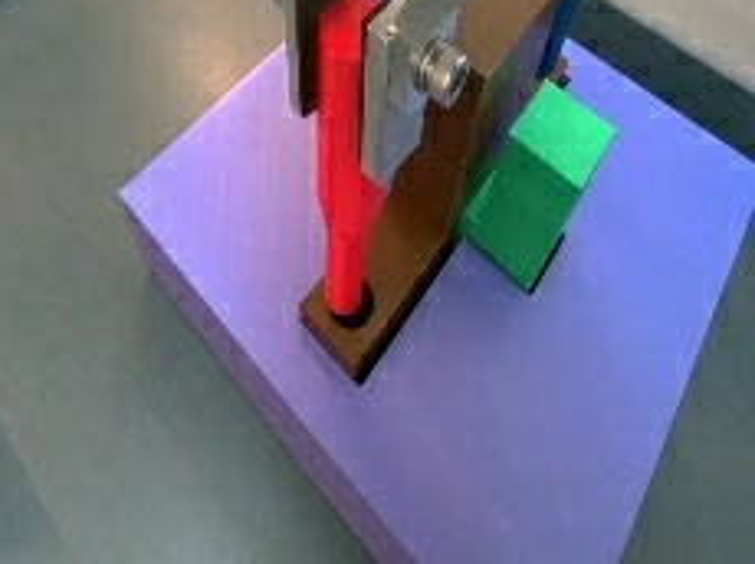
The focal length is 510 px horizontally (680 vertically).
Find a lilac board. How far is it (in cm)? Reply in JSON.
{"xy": [503, 450], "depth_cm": 19.3}
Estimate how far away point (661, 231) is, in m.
0.237
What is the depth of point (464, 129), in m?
0.181
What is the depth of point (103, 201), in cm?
30.4
